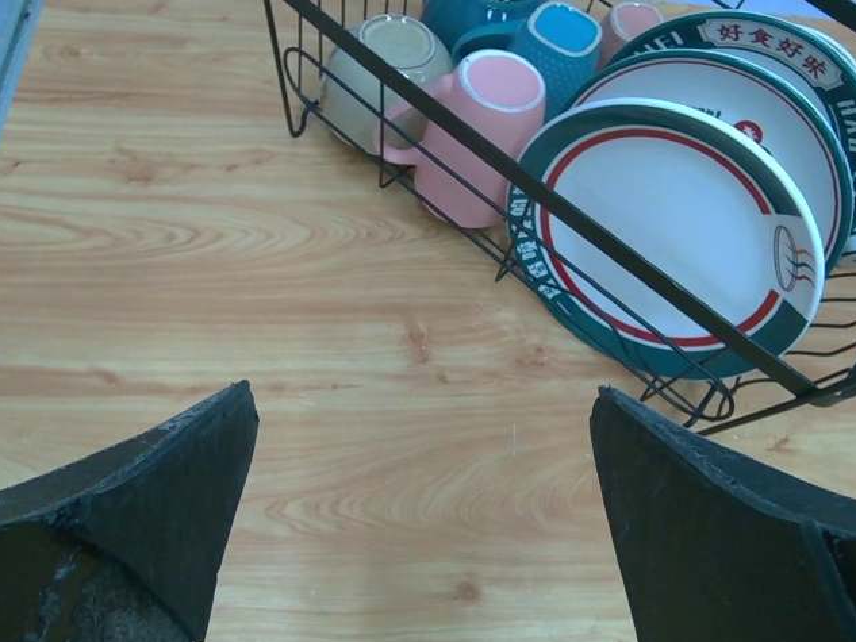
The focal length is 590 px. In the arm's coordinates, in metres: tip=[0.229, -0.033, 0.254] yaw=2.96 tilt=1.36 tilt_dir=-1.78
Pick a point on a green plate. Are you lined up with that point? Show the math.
Green plate: pixel (770, 41)
Spot straight below the gripper: (375, 531)
Error right in the picture ≈ 0.213 m
Error up in the picture ≈ 0.261 m
Picture right, in the arm's axes = (cos(yaw), sin(yaw)) = (cos(2.96), sin(2.96)) = (-0.984, 0.181)
Picture up, in the arm's axes = (-sin(yaw), cos(yaw)) = (-0.181, -0.984)
Move = error right * picture right + error up * picture up = 0.213 * (-0.984, 0.181) + 0.261 * (-0.181, -0.984) = (-0.257, -0.218) m
Goal = tip + move = (0.229, -0.033) + (-0.257, -0.218) = (-0.028, -0.251) m
Length of the move = sqrt((-0.257)^2 + (-0.218)^2) = 0.337 m
Lined up (within 0.02 m)? 0.337 >= 0.02, so no
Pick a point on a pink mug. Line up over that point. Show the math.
Pink mug: pixel (491, 91)
Spot straight below the gripper: (375, 531)
Error right in the picture ≈ 0.053 m
Error up in the picture ≈ 0.247 m
Picture right, in the arm's axes = (cos(yaw), sin(yaw)) = (cos(2.96), sin(2.96)) = (-0.984, 0.181)
Picture up, in the arm's axes = (-sin(yaw), cos(yaw)) = (-0.181, -0.984)
Move = error right * picture right + error up * picture up = 0.053 * (-0.984, 0.181) + 0.247 * (-0.181, -0.984) = (-0.097, -0.233) m
Goal = tip + move = (0.229, -0.033) + (-0.097, -0.233) = (0.132, -0.266) m
Length of the move = sqrt((-0.097)^2 + (-0.233)^2) = 0.252 m
Lined up already (within 0.02 m)? 0.252 >= 0.02, so no
